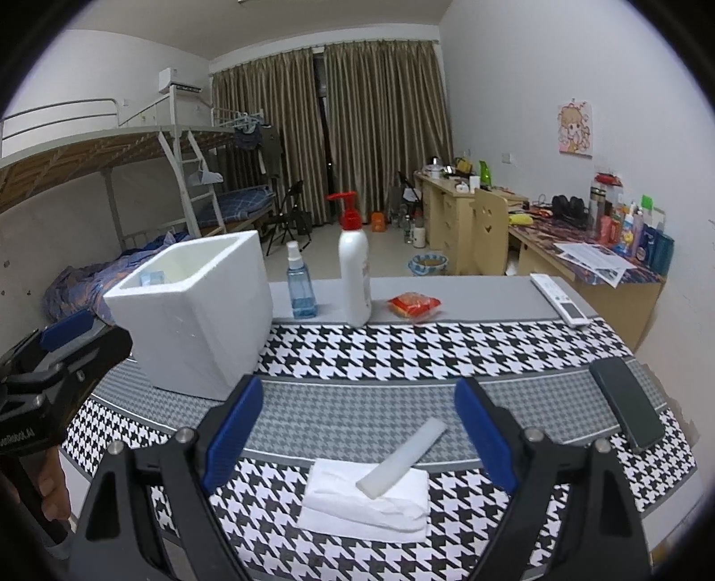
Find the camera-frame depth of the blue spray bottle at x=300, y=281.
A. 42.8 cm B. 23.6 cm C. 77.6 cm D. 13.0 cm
A
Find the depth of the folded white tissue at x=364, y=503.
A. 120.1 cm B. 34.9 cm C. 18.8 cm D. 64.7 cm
C
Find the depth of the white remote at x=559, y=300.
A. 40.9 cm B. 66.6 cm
A
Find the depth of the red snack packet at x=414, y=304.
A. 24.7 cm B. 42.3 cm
B
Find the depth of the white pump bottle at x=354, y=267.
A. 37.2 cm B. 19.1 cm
A
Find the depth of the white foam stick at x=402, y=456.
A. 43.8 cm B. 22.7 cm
B
